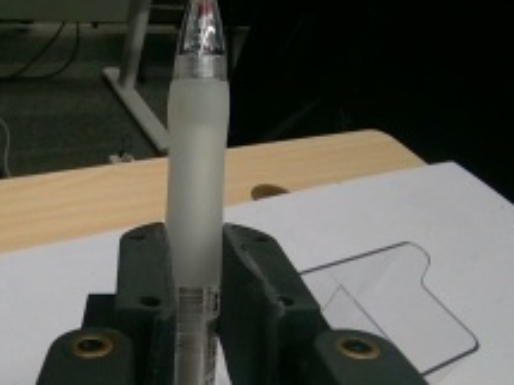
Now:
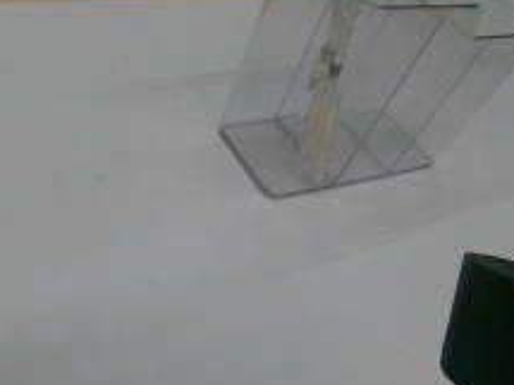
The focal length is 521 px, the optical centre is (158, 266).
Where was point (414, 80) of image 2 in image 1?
out of view
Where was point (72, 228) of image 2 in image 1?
out of view
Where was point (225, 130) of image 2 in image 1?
out of view
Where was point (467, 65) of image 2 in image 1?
out of view
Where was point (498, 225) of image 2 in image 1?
out of view
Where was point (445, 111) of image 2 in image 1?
out of view
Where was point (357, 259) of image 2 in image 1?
out of view
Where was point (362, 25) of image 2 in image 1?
out of view
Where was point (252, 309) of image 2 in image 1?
out of view
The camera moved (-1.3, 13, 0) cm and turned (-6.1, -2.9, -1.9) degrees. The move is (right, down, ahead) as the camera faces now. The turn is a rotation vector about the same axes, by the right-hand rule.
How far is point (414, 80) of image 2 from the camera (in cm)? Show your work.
In image 1: out of view, so can't triangulate
Depth by eye ≈ 23.3 cm
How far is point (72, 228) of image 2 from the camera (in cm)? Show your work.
In image 1: out of view, so can't triangulate
Depth by eye ≈ 22.7 cm
